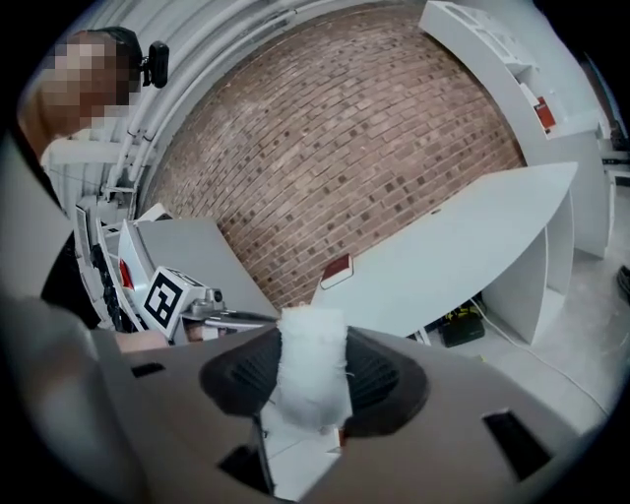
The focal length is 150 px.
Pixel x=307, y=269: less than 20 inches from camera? No
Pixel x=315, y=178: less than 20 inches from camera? No
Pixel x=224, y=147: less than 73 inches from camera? Yes
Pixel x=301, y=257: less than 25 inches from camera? No
